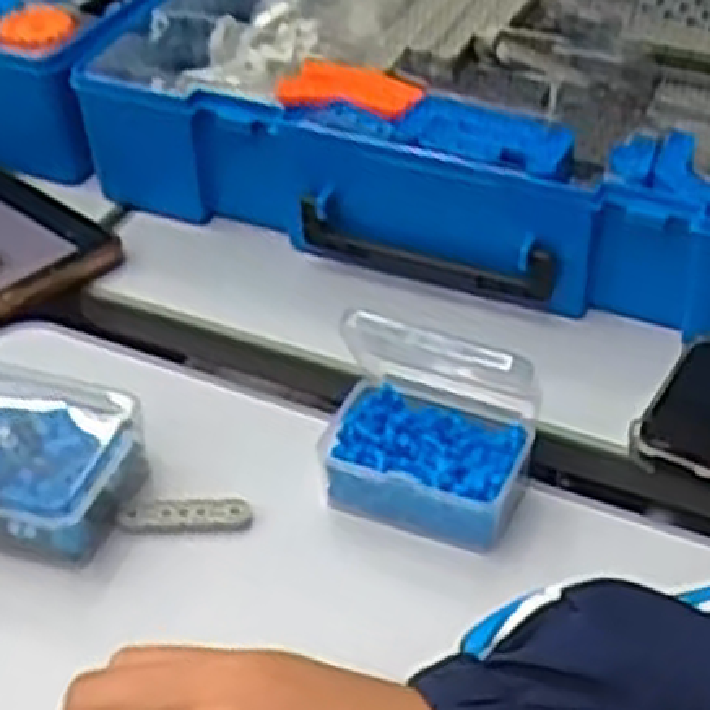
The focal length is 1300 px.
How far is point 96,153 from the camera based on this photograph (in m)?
0.653

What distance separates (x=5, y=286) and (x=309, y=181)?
14.2 centimetres

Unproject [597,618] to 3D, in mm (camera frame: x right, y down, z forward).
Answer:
(76, 82, 395)

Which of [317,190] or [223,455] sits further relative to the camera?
[317,190]

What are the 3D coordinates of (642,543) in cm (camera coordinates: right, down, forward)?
(11.1, 7.2, 48.7)

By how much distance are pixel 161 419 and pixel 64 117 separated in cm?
19.3

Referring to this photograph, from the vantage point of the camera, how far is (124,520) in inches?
19.42

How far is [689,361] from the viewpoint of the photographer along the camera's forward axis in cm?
54.5

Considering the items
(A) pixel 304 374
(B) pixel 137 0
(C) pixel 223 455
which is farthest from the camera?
(B) pixel 137 0

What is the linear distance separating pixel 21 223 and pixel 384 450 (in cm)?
23.7

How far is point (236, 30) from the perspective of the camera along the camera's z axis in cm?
68.0

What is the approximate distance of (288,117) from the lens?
59.9 centimetres

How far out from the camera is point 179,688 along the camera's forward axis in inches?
14.69

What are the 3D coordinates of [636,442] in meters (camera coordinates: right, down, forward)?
(0.113, 0.035, 0.511)

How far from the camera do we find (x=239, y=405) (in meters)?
0.546

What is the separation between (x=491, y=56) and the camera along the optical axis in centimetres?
65.2

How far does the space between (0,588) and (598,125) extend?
358 millimetres

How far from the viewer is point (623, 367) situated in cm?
57.7

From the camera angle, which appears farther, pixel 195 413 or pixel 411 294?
pixel 411 294

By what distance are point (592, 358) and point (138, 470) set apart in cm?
20.5

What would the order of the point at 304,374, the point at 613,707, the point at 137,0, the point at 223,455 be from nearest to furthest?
the point at 613,707 → the point at 223,455 → the point at 304,374 → the point at 137,0

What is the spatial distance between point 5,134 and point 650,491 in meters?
0.369
